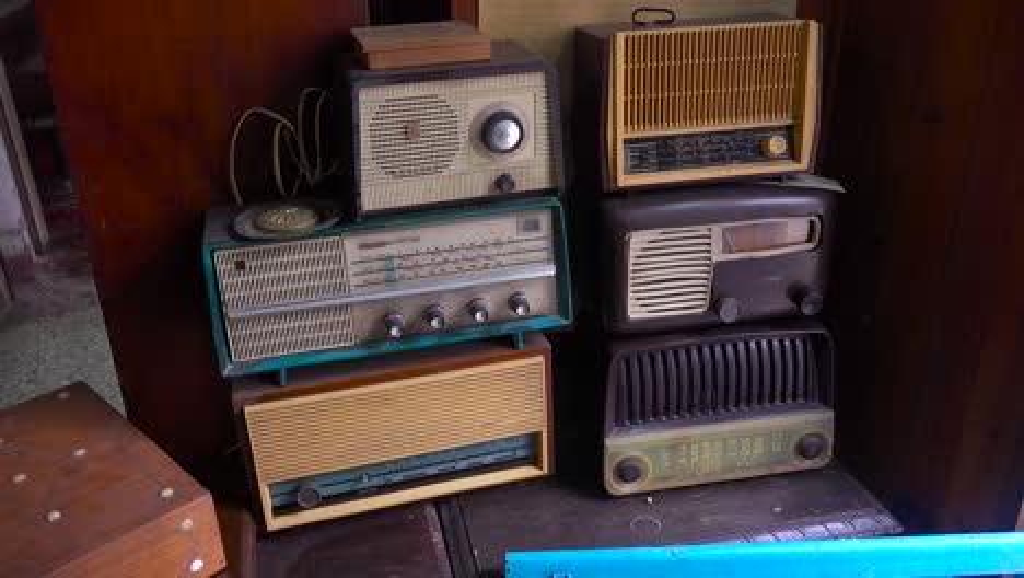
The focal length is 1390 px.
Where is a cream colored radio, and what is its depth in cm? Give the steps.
Location: (394, 430)
Endpoints: (248, 458), (550, 399)
Apparent size = √((550 - 248)² + (458 - 399)²) = 308 px
Actual size ≈ 42.2 cm
Depth = focal length × actual size / apparent size = 1390 × 42.2 / 308 = 190.4 cm
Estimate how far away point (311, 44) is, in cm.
192.7
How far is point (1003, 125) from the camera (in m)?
1.770
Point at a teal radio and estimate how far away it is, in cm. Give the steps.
Location: (379, 281)
Endpoints: (208, 294), (567, 263)
Apparent size = √((567 - 208)² + (294 - 263)²) = 360 px
Actual size ≈ 47.6 cm
Depth = focal length × actual size / apparent size = 1390 × 47.6 / 360 = 183.8 cm
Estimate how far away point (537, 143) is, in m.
1.846
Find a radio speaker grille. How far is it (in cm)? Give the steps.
Location: (397, 419)
Endpoints: (252, 445), (545, 390)
Apparent size = √((545 - 252)² + (445 - 390)²) = 298 px
Actual size ≈ 40.7 cm
Depth = focal length × actual size / apparent size = 1390 × 40.7 / 298 = 189.8 cm
